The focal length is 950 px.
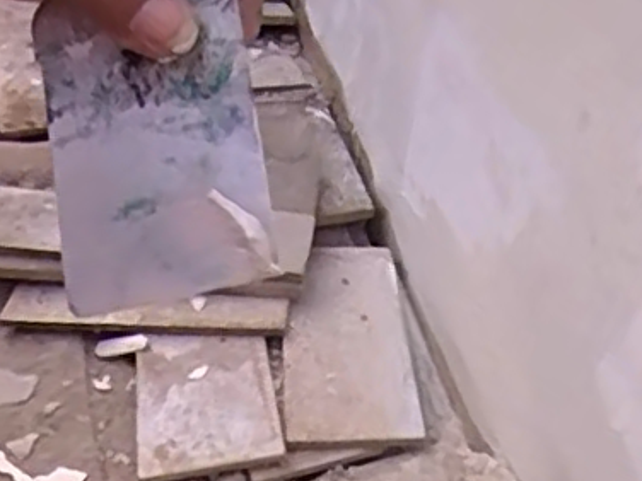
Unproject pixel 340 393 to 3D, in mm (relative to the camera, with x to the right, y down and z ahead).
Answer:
(13, 98, 623)

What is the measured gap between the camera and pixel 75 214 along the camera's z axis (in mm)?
306

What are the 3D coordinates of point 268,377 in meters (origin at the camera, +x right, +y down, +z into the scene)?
(-0.034, 0.090, 0.637)

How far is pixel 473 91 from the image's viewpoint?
608mm

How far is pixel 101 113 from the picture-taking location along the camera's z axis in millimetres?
306

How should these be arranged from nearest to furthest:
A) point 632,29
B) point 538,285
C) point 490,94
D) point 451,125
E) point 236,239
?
point 236,239 → point 632,29 → point 538,285 → point 490,94 → point 451,125

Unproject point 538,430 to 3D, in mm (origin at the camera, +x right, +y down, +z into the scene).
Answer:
(124, 108, 543)

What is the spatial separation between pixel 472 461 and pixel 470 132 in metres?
0.207

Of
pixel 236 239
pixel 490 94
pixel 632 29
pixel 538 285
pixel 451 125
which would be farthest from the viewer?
pixel 451 125

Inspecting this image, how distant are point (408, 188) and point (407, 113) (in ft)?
0.202

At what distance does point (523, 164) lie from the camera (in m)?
0.540

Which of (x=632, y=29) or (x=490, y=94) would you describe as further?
(x=490, y=94)

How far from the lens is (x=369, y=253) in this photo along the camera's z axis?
29.51 inches

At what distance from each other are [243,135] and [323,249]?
1.547 ft

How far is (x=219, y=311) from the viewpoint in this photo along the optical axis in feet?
2.207

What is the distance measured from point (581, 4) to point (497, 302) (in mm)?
185

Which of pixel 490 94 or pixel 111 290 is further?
pixel 490 94

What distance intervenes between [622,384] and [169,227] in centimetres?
25.6

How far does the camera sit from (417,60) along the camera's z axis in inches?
28.15

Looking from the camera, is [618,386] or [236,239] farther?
[618,386]

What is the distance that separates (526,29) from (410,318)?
236 millimetres

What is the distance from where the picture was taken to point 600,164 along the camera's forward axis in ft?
1.521

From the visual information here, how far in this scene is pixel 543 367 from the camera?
1.728ft
